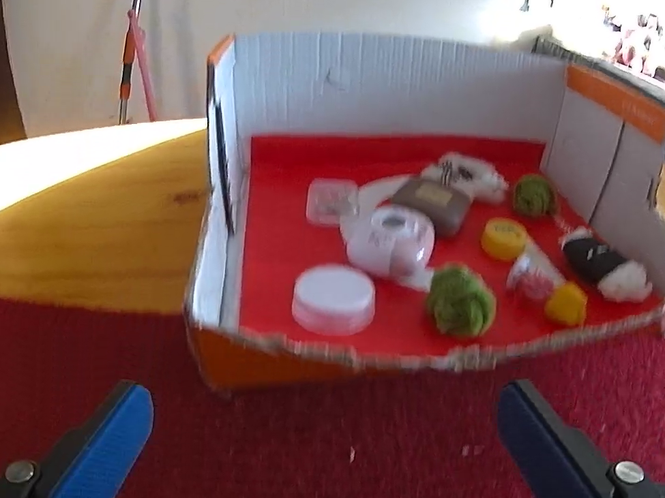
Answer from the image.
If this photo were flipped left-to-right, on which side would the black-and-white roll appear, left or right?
left
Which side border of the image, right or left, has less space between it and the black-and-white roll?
right
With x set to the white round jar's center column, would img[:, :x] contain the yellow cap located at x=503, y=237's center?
no
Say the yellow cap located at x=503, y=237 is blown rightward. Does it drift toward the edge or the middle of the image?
the edge
